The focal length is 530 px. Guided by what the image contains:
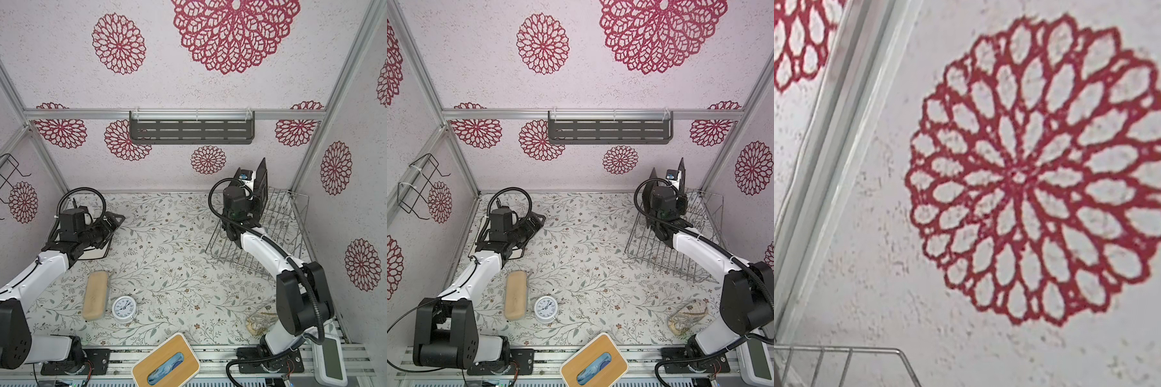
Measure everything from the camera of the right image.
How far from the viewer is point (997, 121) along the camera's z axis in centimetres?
43.6

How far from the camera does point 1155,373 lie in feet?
1.26

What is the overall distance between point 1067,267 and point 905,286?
0.15 metres

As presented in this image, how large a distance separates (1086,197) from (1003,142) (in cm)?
7.2

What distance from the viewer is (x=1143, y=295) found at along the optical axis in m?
0.39

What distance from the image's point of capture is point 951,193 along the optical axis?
18.08 inches

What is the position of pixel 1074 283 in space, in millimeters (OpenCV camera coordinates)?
(70, 61, 409)

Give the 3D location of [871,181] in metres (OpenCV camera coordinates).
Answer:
(-0.093, -0.011, 0.505)

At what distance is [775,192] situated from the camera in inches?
19.96

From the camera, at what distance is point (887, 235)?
0.50 m

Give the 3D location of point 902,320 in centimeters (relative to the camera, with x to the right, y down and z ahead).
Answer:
(-6.1, 11.2, 49.1)

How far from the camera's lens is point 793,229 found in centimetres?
52.4

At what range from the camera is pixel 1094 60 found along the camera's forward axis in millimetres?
398

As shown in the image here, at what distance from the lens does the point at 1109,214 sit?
1.303ft

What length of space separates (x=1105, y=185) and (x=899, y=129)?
18.0cm
